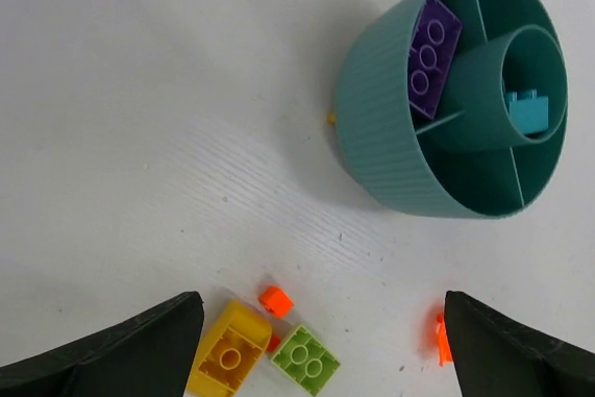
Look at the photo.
Query: If a detector's box for the purple brick near <432, 53> landed squarely on the teal brick near <530, 109>, is the box displaced to the left or right of where it belongs?
Result: Right
Query: In image coordinates where x increases rightward, what sign, negative or positive, does the horizontal displacement from the lime green brick near <304, 360> to the teal brick near <530, 109> have?
Result: Positive
Query: Suppose the purple brick near <432, 53> was accidentally set down in the yellow brick near <230, 355>'s spot. To return it, should it go right or left in this view?
Result: Right
